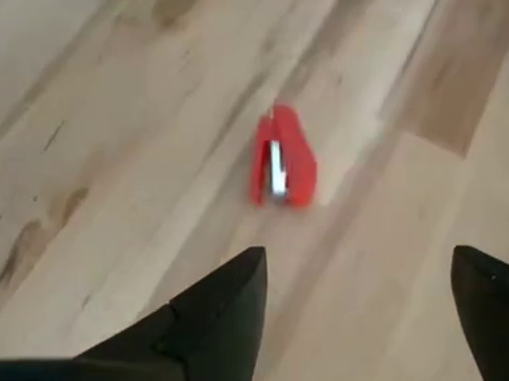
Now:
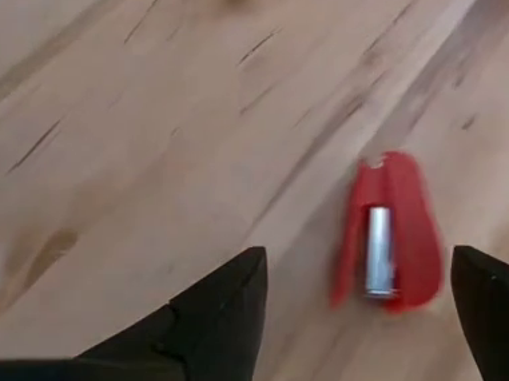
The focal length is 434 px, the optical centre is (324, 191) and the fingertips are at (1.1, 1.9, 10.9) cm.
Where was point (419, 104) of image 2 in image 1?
[304, 73]
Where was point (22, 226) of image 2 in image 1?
[52, 189]
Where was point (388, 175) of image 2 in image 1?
[276, 122]
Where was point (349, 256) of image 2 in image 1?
[260, 175]
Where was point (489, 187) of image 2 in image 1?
[355, 121]
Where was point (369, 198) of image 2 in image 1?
[266, 137]
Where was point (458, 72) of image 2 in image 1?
[331, 46]
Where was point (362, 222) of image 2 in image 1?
[266, 153]
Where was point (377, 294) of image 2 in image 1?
[278, 194]
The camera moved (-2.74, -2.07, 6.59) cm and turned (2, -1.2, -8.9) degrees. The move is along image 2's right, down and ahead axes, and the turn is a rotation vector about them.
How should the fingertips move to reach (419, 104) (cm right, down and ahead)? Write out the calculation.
In image 1: (304, 73)
Lens distortion: small
With the camera's turn undone = (304, 73) rotated by (-2, 1.2, 8.9) degrees = (330, 88)
Parallax in x = 330 − 419 = -89 px
Pixels from centre = 330 − 324 = 6 px
Depth = (focal length × move right − pixels from centre × move ahead) / parallax = (434 × (-2.74) − 6 × 6.59) / (-89) = (-1189.16 − 39.54) / (-89) = -1228.7 / (-89) = 13.8 cm
Right of the camera = (x − centre x) × depth / focal length = (419 − 324) × 13.8 / 434 = 3.0 cm
Down from the camera = (y − centre y) × depth / focal length = (104 − 191) × 13.8 / 434 = -2.8 cm
From the fingertips = (right, down, depth) − fingertips = (3.0, -2.8, 13.8) − (1.1, 1.9, 10.9) = (1.9, -4.7, 2.9) cm
Between the fingers? no
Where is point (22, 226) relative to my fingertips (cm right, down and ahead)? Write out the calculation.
In image 1: (52, 189)
Lens distortion: small
With the camera's turn undone = (52, 189) rotated by (-2, 1.2, 8.9) degrees = (67, 163)
Parallax in y = 163 − 226 = -63 px
Pixels from centre = 163 − 191 = -28 px
Depth = (focal length × move down − pixels from centre × move ahead) / parallax = (434 × (-2.07) − (-28) × 6.59) / (-63) = (-898.38 − (-184.52)) / (-63) = -713.86 / (-63) = 11.3 cm
Right of the camera = (x − centre x) × depth / focal length = (22 − 324) × 11.3 / 434 = -7.9 cm
Down from the camera = (y − centre y) × depth / focal length = (226 − 191) × 11.3 / 434 = 0.9 cm
From the fingertips = (right, down, depth) − fingertips = (-7.9, 0.9, 11.3) − (1.1, 1.9, 10.9) = (-9.0, -1.0, 0.4) cm
Between the fingers? no
